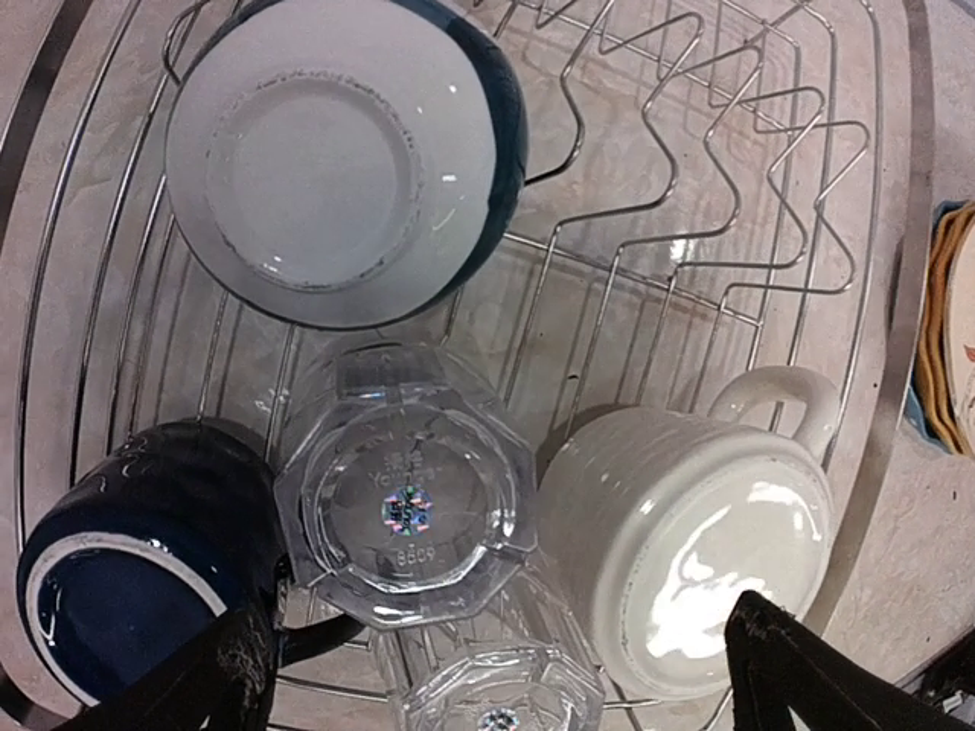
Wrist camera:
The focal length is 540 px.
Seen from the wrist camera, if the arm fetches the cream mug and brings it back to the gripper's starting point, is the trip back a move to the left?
yes
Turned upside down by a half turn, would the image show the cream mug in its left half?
yes
